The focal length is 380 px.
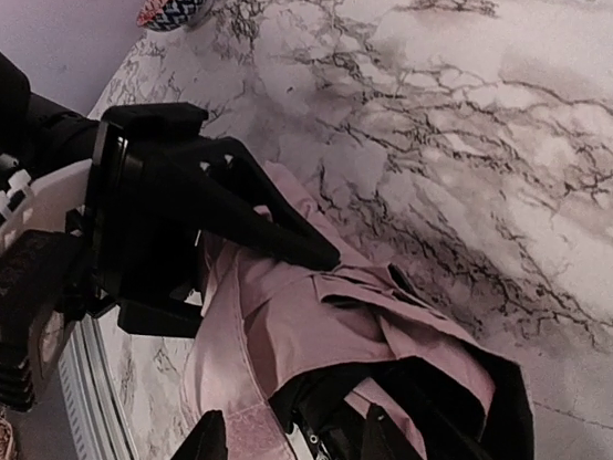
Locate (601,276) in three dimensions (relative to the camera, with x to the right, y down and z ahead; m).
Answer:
(0.113, 0.017, 0.115)

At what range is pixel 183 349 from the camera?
0.240 meters

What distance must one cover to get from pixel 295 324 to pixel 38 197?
98 millimetres

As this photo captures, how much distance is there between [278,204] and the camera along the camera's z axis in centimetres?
16.2

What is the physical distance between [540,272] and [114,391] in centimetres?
32.7

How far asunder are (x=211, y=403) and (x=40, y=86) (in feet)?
2.251

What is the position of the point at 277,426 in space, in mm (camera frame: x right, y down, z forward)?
(-9, 64, 114)

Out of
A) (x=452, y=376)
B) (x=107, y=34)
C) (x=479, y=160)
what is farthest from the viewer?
(x=107, y=34)

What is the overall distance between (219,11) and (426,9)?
0.265 meters

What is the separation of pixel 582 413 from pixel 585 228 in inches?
2.79

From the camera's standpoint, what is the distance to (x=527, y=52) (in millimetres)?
156

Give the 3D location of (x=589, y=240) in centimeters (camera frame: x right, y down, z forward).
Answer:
(11.1, 0.4, 12.1)

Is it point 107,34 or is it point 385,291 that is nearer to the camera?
point 385,291

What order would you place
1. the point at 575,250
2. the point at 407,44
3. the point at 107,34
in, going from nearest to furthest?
the point at 575,250 → the point at 407,44 → the point at 107,34

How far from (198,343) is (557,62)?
0.658 ft

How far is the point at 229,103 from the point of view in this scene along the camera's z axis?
0.292m

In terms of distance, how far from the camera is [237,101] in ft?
0.939

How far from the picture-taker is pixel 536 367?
0.397 feet

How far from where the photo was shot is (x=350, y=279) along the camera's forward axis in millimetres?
140

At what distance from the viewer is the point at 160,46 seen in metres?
0.450

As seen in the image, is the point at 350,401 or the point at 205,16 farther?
the point at 205,16

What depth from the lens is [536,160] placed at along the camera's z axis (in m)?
0.143
